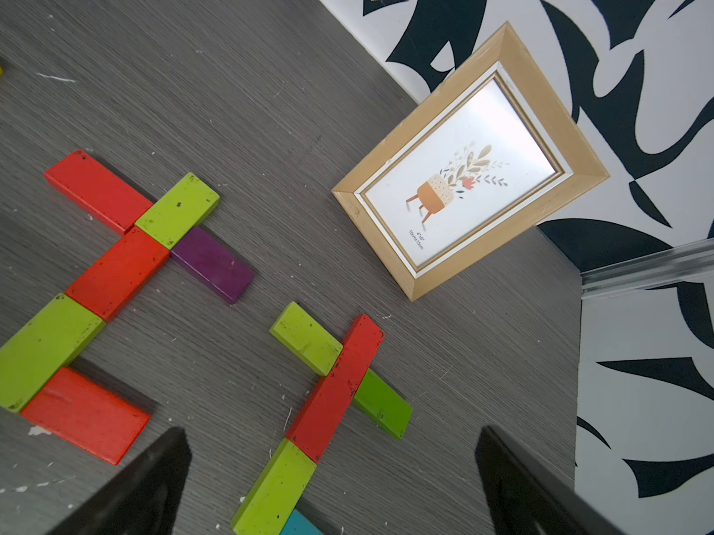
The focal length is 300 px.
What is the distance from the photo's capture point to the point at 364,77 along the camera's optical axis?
41.8 centimetres

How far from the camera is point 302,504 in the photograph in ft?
0.74

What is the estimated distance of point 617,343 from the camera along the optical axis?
1.662ft

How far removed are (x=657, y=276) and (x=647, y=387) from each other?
0.17 metres

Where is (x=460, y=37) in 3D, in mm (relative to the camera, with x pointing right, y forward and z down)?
(137, 413, -288)

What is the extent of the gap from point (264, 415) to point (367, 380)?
0.09 metres

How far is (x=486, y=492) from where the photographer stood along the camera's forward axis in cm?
9.1

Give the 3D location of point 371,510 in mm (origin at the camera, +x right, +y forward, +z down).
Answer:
(12, 251, 190)

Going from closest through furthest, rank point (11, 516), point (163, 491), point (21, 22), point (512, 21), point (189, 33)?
point (163, 491), point (11, 516), point (21, 22), point (189, 33), point (512, 21)

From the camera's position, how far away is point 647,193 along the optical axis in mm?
464

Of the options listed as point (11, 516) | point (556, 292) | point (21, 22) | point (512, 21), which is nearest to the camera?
point (11, 516)

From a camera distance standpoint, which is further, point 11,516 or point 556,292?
point 556,292

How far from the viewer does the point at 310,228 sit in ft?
0.98

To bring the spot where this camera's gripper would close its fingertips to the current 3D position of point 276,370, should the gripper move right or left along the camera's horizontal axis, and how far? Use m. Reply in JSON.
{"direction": "left", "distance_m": 0.062}

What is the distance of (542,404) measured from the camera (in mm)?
406

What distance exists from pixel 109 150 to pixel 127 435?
201 mm

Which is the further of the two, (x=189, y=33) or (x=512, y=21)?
(x=512, y=21)

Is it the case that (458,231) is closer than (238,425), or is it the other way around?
(238,425)

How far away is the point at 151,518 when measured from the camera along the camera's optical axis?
74mm

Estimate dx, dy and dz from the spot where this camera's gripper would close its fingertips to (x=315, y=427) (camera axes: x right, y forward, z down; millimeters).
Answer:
(-27, 137, 65)

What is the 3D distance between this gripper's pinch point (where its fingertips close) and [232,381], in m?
0.16

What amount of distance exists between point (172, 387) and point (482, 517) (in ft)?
1.03

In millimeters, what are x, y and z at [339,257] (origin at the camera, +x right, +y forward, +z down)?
(-19, 308, -9)

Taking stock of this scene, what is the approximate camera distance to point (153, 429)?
19.2cm

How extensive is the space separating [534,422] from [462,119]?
34.9 centimetres

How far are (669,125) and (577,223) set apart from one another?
0.16 m

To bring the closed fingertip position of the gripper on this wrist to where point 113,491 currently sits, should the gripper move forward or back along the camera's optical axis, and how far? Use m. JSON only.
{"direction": "back", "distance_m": 0.031}
